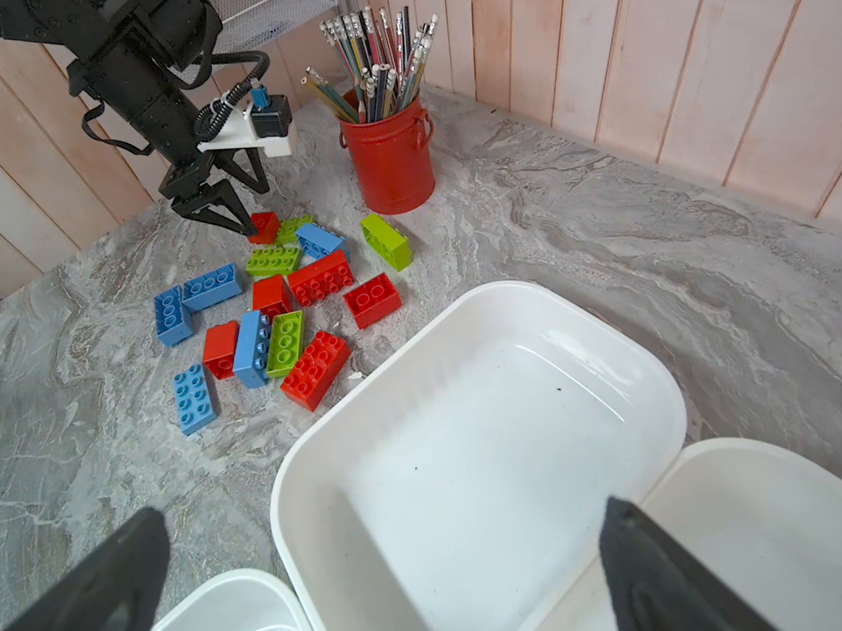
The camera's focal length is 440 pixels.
Prompt: Would turning the camera left swing it away from or toward the lime green oblong brick at 287,326?
Response: toward

Prompt: If the lime green oblong brick at 287,326 were reflected across the gripper in the camera view, which side of the gripper would it end up on, right or left?
Response: right

